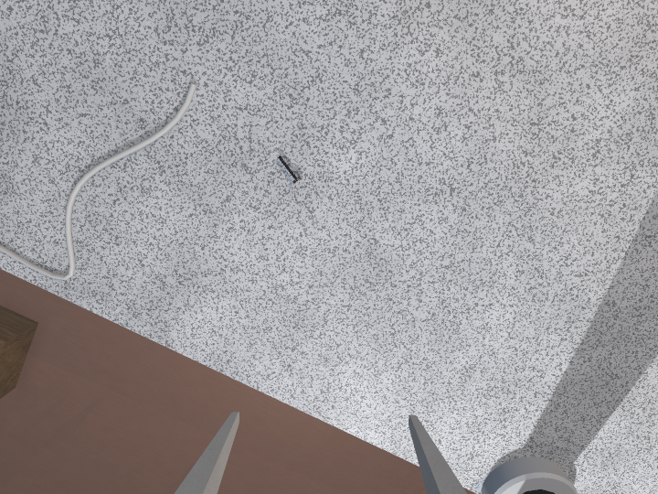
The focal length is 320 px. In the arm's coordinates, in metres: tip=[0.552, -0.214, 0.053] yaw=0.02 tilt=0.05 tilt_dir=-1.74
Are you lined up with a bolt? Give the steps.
Bolt: at (289, 169)
Spot straight below the gripper: (328, 281)
Error right in the image ≈ -0.031 m
Error up in the image ≈ 0.095 m
Image right, in the arm's axes = (cos(yaw), sin(yaw)) = (cos(0.02), sin(0.02)) = (1.000, 0.020)
Image up, in the arm's axes = (-sin(yaw), cos(yaw)) = (-0.020, 1.000)
Move = error right * image right + error up * image up = -0.031 * (1.000, 0.020) + 0.095 * (-0.020, 1.000) = (-0.033, 0.094) m
Goal = tip + move = (0.552, -0.214) + (-0.033, 0.094) = (0.519, -0.120) m
Distance to move = sqrt((-0.033)^2 + 0.094^2) = 0.100 m
Lined up (within 0.02 m)? 0.100 >= 0.02, so no
